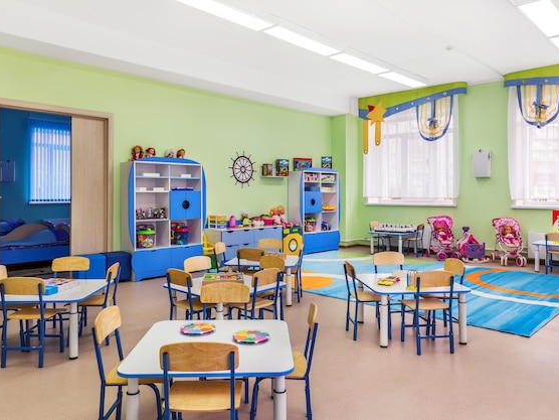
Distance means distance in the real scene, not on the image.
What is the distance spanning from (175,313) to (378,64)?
240 inches

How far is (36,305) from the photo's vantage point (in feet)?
14.7

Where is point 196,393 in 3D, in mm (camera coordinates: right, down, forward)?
(-456, 1006, 2457)

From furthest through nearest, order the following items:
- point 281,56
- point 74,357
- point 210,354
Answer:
point 281,56
point 74,357
point 210,354

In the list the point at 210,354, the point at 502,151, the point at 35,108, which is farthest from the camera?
the point at 502,151

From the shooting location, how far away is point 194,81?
8.24m

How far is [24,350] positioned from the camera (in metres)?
4.04

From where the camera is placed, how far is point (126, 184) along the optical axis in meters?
7.70

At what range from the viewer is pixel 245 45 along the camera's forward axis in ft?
24.8

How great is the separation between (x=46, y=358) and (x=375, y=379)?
2993 millimetres

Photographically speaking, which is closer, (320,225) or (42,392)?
(42,392)

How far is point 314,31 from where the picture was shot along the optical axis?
266 inches

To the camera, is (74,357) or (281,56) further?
(281,56)

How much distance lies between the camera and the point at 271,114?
1047 cm

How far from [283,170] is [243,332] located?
7916 mm

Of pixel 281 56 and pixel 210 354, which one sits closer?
pixel 210 354

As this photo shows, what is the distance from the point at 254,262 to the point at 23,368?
8.90ft

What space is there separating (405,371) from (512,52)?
660cm

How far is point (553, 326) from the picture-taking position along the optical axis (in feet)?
16.7

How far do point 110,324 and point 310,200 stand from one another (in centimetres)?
818

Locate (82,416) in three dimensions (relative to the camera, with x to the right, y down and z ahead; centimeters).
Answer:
(-134, 141, 304)

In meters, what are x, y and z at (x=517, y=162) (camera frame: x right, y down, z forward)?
(4.95, -0.99, 9.40)

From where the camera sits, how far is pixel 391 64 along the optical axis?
28.0 feet
